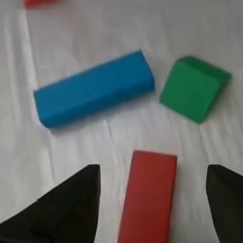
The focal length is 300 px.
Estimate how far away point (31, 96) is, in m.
0.21
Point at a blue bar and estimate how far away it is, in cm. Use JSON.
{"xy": [93, 89], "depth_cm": 18.5}
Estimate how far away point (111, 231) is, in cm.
16.8
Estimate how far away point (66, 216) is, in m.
0.07
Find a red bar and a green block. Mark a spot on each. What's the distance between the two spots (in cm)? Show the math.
Red bar: at (147, 221), depth ≈ 15.0 cm
Green block: at (193, 88), depth ≈ 17.6 cm
Gap in the image plane ≈ 7.6 cm
Depth gap = 17.6 − 15.0 = 2.6 cm
Distance = √(gap in the image plane² + depth gap²) = √(7.6² + 2.6²) = 8.0 cm
